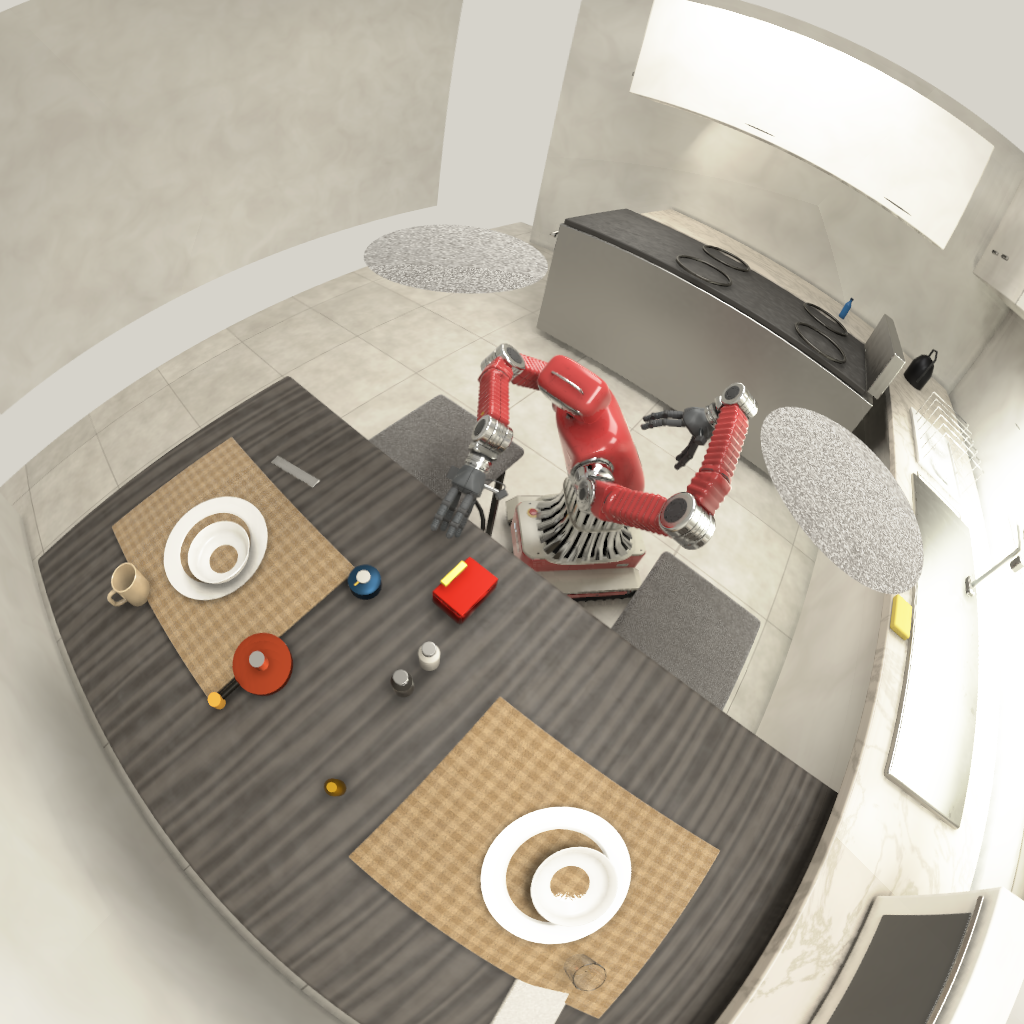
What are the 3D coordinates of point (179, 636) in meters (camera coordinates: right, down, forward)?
(-0.756, 0.283, 0.810)

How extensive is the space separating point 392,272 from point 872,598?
6.324 feet

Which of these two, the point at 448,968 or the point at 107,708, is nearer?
the point at 448,968

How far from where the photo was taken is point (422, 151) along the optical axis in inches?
153.40

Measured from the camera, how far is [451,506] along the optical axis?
1057mm

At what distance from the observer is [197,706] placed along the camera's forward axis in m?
0.745

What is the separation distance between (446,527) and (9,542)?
2.378 metres

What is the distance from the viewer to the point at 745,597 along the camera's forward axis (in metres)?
2.039

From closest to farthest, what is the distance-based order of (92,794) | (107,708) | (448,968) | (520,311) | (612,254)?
1. (448,968)
2. (107,708)
3. (92,794)
4. (612,254)
5. (520,311)

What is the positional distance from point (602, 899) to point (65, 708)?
1966mm

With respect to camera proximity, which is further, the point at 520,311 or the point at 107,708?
the point at 520,311

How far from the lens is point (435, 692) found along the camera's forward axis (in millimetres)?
876

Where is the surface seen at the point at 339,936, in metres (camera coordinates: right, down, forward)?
(-0.324, 0.797, 0.539)

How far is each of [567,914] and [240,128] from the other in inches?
191.11

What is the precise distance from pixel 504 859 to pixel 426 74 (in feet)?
19.109

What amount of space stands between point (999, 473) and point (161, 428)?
480.4 centimetres

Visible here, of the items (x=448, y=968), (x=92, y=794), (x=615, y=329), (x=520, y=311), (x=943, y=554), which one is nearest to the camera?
(x=448, y=968)

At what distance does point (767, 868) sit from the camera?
696 millimetres

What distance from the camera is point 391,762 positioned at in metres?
0.775

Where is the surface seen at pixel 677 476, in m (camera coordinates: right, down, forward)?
(0.938, -0.201, 2.447)

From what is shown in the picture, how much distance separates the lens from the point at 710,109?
66.16 inches

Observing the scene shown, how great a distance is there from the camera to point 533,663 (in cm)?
94.7

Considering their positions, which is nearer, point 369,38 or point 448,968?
point 448,968
